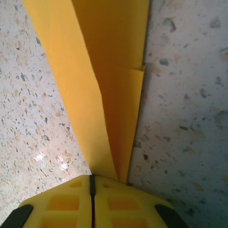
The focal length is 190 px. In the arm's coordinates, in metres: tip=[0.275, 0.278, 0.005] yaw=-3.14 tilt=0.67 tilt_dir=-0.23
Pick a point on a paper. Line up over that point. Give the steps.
Paper: pixel (95, 57)
Spot straight below the gripper: (95, 183)
Error right in the picture ≈ 0.005 m
Error up in the picture ≈ 0.061 m
Picture right, in the arm's axes = (cos(yaw), sin(yaw)) = (cos(-3.14), sin(-3.14)) = (-1.000, -0.002)
Picture up, in the arm's axes = (-sin(yaw), cos(yaw)) = (0.002, -1.000)
Move = error right * picture right + error up * picture up = 0.005 * (-1.000, -0.002) + 0.061 * (0.002, -1.000) = (-0.005, -0.061) m
New position = tip + move = (0.275, 0.278) + (-0.005, -0.061) = (0.270, 0.217) m
Length of the move = sqrt((-0.005)^2 + (-0.061)^2) = 0.061 m
Lined up before the move (within 0.02 m)? 0.061 >= 0.02, so no
